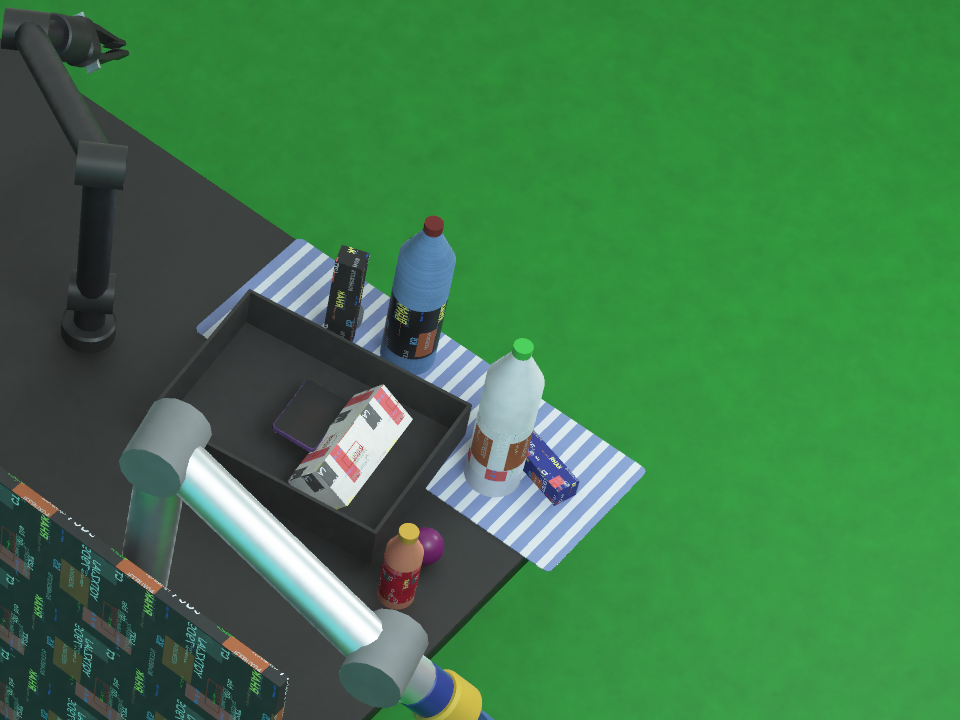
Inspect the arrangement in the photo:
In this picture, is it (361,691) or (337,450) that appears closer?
(361,691)

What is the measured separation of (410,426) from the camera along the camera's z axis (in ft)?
17.038

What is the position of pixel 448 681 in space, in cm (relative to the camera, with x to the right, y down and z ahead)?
(-4.2, 43.0, 448.8)

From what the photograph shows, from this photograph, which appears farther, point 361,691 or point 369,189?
point 369,189

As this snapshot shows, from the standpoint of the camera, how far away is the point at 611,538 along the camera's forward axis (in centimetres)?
603.8

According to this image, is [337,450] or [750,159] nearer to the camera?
[337,450]

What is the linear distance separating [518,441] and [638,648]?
3.170 feet

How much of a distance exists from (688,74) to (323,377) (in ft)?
6.008

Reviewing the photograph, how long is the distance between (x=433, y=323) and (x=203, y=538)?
19.66 inches

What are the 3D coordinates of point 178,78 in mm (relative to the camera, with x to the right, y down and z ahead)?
(-594, -554, 6607)

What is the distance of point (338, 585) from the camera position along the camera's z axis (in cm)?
441.5

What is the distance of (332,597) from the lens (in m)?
4.401

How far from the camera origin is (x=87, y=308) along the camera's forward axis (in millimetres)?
5128

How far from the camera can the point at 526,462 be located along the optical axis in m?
5.154

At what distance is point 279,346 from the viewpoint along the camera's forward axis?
5.257 m

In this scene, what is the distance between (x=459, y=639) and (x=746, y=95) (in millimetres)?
1518

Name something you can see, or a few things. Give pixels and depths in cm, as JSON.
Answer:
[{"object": "box", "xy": [352, 447], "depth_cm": 503.6}, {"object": "bottle", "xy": [401, 568], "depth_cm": 489.6}]

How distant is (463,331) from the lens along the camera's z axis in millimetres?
6298
